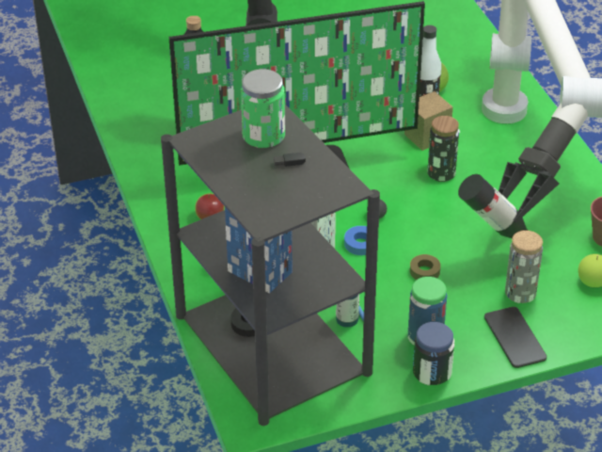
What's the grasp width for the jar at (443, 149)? 0.06 m.
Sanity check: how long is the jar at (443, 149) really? 0.14 m.
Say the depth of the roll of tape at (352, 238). 3.08 m.
